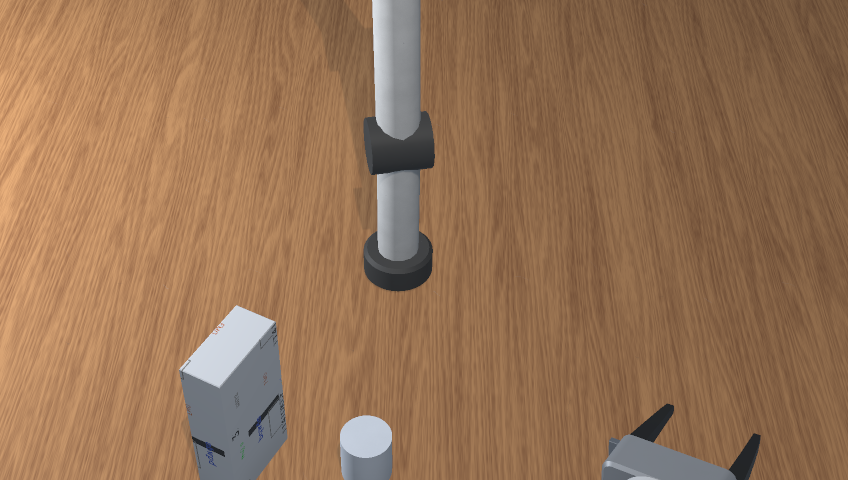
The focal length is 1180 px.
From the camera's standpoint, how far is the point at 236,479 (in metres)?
1.09

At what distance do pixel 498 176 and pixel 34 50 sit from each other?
2.242 ft

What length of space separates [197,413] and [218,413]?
0.03 metres

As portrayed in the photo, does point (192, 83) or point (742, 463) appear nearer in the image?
point (742, 463)

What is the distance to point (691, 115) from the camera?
156.3cm

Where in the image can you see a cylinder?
(366,449)

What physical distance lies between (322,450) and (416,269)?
0.24 meters

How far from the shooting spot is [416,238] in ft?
4.26

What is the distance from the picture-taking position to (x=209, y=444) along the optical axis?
3.505 feet

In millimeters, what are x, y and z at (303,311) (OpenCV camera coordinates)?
(-132, 78, 1295)

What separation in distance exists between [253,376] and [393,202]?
0.28 metres

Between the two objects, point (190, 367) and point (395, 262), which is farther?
point (395, 262)

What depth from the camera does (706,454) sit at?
116.6cm

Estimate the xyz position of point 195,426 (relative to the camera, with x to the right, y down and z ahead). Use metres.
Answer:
(-0.205, 0.167, 1.060)

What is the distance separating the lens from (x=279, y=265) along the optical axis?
1346mm

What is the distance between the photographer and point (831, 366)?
1.25 metres

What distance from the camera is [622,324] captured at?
4.231ft

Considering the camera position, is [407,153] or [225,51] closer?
[407,153]
